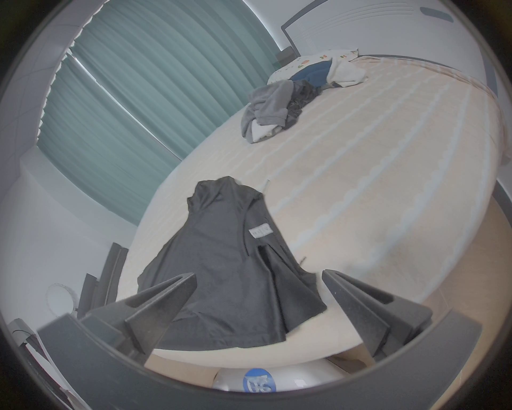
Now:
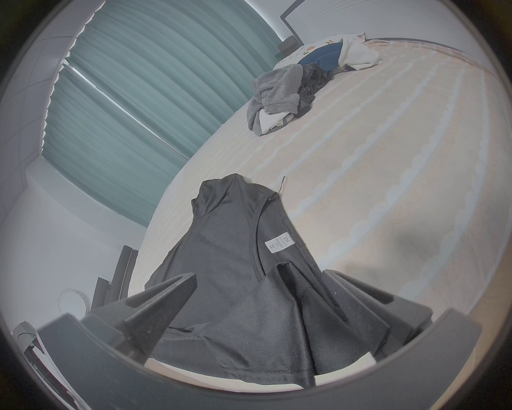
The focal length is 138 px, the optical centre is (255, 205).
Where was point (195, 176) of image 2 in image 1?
[189, 176]
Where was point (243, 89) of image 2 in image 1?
[240, 95]
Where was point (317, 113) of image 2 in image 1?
[301, 126]
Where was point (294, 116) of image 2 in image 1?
[281, 128]
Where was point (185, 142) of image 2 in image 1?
[179, 142]
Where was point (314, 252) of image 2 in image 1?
[286, 238]
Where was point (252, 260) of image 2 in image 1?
[239, 246]
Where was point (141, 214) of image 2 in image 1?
[131, 211]
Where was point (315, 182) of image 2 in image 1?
[292, 185]
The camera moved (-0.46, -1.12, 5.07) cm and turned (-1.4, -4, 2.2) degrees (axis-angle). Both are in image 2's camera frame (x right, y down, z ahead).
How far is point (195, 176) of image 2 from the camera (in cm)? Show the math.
Match in image 1: (189, 176)
Lens distortion: small
Without the rotation = (189, 176) rotated by (1.4, 4, -2.2) degrees = (199, 176)
Shift in x = 199 − 195 = 4 px, too small to triangulate
Depth by eye ≈ 66.8 cm
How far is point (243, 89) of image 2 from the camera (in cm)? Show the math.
Match in image 1: (240, 95)
Lens distortion: too large to triangulate
Depth by eye ≈ 119.1 cm
